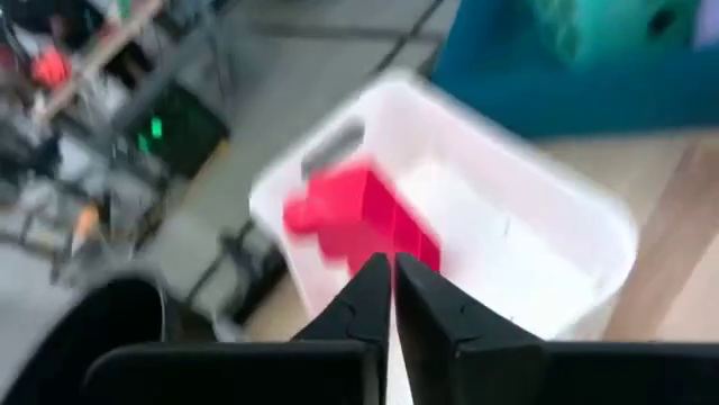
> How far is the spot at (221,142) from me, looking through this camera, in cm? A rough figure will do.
262 centimeters
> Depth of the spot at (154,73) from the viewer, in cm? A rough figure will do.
250 centimeters
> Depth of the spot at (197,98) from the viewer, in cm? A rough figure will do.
248 centimeters
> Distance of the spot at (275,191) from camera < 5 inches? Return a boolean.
false
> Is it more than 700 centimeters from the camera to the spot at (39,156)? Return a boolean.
false
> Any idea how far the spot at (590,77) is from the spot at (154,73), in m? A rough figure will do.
2.92 meters
